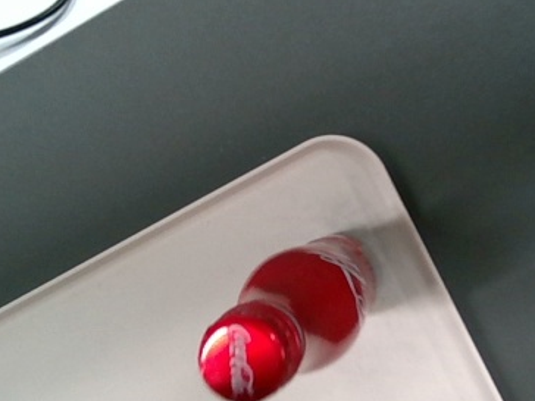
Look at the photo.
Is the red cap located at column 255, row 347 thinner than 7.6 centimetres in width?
yes

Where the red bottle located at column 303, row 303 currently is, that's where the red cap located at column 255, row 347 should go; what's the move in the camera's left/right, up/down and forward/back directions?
1.0 centimetres right, 0.8 centimetres up, 4.3 centimetres forward

